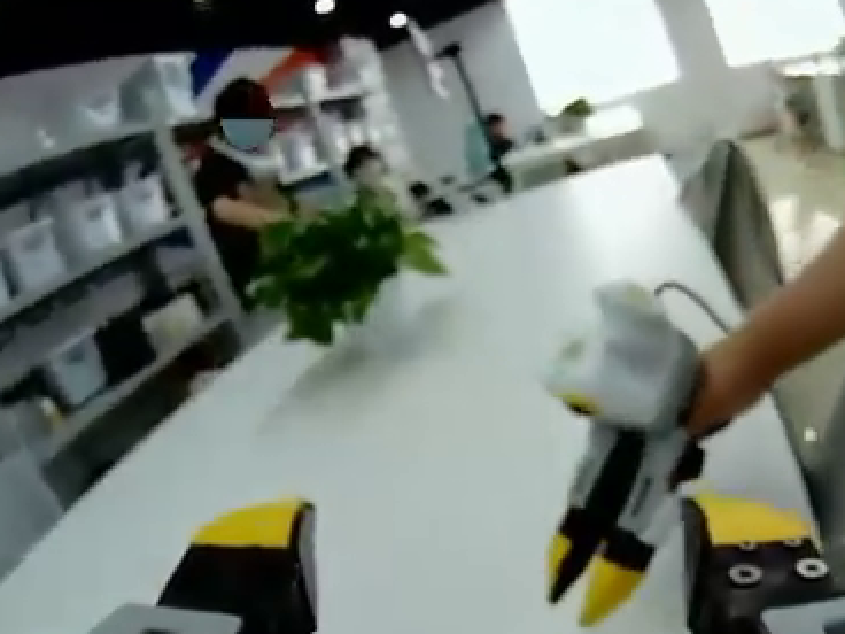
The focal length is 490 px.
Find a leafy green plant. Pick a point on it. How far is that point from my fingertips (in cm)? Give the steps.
Where the fingertips would meet: pixel (500, 505), depth: about 11.6 cm
Leafy green plant: pixel (329, 258), depth: about 77.4 cm
Forward = object depth - fingertip depth = 77.4 - 11.6 = 65.8 cm
Right of the fingertips: about -26.2 cm
Down from the fingertips: about -8.9 cm
Straight-line distance = sqrt(forward^2 + right^2 + down^2) = sqrt(65.8^2 + (-26.2)^2 + (-8.9)^2) = 71.4 cm
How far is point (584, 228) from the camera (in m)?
1.181
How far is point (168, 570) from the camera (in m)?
0.433
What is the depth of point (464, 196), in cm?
224.8
